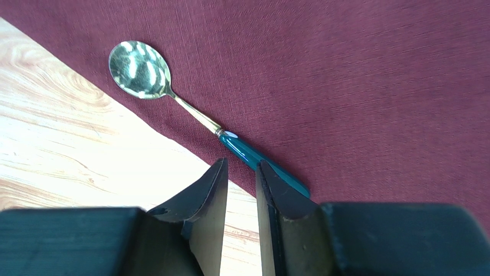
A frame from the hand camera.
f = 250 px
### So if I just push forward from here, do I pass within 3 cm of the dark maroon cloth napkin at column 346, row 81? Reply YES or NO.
NO.

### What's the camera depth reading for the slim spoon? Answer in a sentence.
The distance between the lens and the slim spoon is 18.8 cm.

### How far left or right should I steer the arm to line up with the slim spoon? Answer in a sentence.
To line the gripper up with the slim spoon, it needs to move 7.7 cm left.

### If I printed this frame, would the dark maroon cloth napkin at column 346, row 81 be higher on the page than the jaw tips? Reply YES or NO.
YES.

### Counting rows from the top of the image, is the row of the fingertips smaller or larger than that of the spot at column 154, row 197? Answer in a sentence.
The row number is smaller for the fingertips.

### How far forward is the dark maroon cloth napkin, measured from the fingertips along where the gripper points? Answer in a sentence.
Along the tool axis, the dark maroon cloth napkin sits beyond the tool tip by 5.6 cm.

